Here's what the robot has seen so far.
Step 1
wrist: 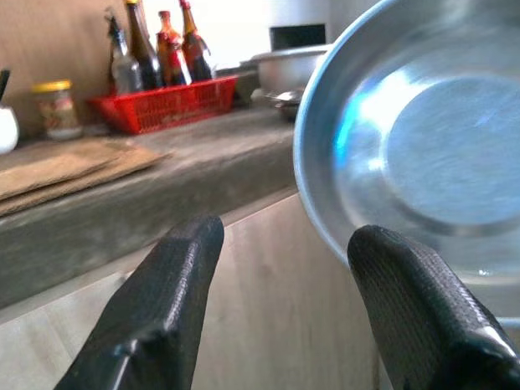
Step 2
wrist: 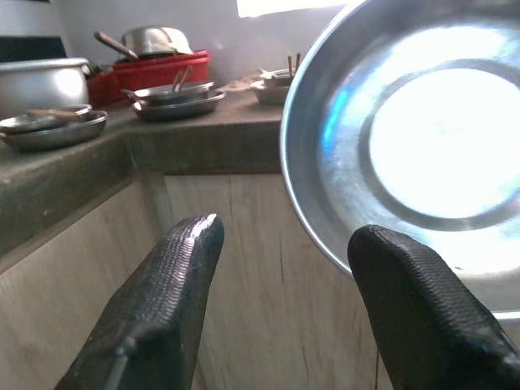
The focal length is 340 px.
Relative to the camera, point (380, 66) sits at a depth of 18.7 centimeters.
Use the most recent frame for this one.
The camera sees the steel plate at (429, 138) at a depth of 17.9 centimeters.
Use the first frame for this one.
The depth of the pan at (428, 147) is 18.0 centimeters.
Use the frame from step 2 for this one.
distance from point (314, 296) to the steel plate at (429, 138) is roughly 55.9 centimeters
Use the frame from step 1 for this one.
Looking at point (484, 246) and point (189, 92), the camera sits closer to point (484, 246).
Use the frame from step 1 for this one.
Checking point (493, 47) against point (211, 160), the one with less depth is point (493, 47).
